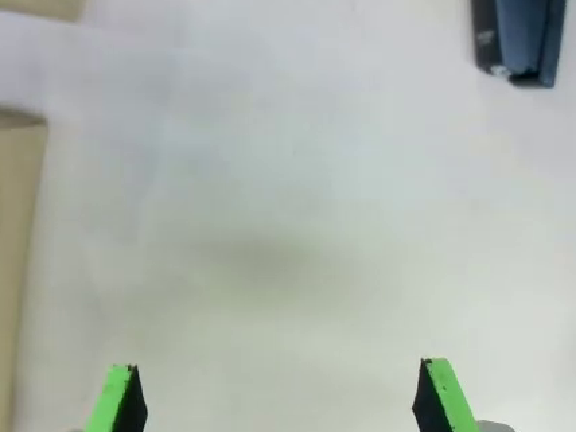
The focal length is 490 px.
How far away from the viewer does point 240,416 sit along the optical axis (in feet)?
0.841

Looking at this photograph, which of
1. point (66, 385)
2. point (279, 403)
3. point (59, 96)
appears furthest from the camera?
point (279, 403)

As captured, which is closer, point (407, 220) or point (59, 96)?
point (59, 96)

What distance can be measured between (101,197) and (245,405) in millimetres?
136

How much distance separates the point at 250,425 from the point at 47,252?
14.6 cm

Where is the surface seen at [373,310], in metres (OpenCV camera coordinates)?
(0.046, 0.050, 0.256)

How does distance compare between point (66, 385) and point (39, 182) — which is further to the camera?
point (66, 385)

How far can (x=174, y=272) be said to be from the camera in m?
0.233

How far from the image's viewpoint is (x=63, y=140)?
21.0 cm

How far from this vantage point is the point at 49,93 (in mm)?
204

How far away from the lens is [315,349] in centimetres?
25.5

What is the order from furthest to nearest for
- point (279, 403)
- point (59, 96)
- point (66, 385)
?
1. point (279, 403)
2. point (66, 385)
3. point (59, 96)

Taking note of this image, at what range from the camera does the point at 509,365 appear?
28.4 cm

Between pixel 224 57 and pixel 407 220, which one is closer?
pixel 224 57

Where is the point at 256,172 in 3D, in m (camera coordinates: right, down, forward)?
(-0.015, -0.020, 0.230)

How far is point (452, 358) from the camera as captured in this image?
27.4cm

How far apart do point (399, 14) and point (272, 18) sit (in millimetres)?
63

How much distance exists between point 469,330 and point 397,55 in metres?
0.160

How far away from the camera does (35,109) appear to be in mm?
204

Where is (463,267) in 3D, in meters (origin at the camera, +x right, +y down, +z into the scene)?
(0.099, 0.027, 0.262)

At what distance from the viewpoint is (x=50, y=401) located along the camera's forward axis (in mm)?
234

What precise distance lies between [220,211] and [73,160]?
0.074 metres

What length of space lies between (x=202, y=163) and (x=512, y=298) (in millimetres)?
196
